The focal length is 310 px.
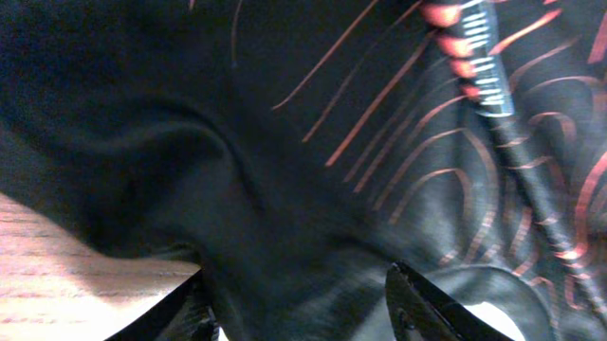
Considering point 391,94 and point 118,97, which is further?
point 391,94

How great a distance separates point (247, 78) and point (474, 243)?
0.375 ft

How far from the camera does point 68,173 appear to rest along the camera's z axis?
0.082 m

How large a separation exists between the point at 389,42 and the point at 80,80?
3.47 inches

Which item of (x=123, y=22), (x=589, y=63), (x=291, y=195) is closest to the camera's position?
(x=123, y=22)

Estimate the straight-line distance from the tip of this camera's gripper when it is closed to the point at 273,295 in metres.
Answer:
0.018

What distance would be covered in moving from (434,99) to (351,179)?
41mm

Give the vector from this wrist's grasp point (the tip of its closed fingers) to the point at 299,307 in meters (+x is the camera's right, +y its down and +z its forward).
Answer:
(-0.002, 0.016, 0.016)

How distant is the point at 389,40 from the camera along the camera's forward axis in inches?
3.83

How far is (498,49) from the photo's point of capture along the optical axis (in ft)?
0.358

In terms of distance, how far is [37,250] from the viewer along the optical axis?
0.083m

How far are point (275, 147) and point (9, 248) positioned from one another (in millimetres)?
76

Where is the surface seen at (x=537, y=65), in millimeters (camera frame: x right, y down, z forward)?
(89, -41, 118)

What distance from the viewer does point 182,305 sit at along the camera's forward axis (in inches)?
2.64

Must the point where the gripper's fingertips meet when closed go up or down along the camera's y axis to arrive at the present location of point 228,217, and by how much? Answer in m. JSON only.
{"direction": "up", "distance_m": 0.019}

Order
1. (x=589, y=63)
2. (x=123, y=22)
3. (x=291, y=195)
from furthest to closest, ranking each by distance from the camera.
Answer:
(x=589, y=63)
(x=291, y=195)
(x=123, y=22)

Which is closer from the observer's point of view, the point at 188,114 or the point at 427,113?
the point at 188,114

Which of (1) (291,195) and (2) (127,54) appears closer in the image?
(2) (127,54)

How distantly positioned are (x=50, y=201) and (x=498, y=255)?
0.548ft

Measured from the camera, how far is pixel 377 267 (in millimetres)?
118

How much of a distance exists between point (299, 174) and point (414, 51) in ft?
0.183

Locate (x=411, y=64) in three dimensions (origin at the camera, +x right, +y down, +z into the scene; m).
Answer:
(0.035, -0.035, 0.102)

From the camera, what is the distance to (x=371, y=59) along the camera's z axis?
3.83 inches

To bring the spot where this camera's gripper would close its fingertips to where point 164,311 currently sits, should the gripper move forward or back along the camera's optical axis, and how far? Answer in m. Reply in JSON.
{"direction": "back", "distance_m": 0.031}

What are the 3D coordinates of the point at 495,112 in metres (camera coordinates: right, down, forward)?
(0.072, -0.022, 0.115)

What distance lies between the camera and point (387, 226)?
116mm

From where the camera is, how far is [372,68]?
98 millimetres
